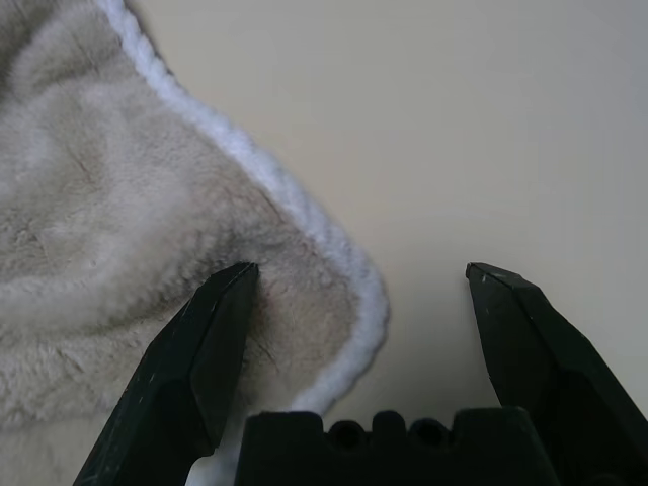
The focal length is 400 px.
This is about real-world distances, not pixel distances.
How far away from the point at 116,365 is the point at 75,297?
24 mm

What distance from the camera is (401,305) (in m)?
0.132

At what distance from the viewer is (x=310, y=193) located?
0.139m

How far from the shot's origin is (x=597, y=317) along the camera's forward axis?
0.140 m

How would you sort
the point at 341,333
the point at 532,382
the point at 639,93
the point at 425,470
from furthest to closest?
the point at 639,93, the point at 341,333, the point at 532,382, the point at 425,470

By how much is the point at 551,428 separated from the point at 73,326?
0.127m

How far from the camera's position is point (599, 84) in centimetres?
17.5

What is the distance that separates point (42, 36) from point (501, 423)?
0.595 feet

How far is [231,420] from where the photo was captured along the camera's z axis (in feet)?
0.387

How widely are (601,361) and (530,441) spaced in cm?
2.8

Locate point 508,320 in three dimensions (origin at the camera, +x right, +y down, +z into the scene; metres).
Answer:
(0.047, 0.019, 0.098)

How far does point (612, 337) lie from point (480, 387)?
0.053 meters

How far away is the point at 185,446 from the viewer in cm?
8.4

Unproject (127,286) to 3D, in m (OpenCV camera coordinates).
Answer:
(-0.057, 0.013, 0.120)

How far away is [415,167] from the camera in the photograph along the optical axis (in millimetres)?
149

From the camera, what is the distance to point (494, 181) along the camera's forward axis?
0.152m

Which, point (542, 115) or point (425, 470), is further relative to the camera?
point (542, 115)

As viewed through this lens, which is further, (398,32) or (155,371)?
(398,32)

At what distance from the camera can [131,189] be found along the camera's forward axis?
13.2cm

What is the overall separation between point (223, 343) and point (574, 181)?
14.7cm

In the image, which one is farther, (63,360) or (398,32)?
(398,32)

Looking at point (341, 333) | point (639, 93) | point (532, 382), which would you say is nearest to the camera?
point (532, 382)

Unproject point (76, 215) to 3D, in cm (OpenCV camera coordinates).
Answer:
(-7.8, -0.9, 12.8)
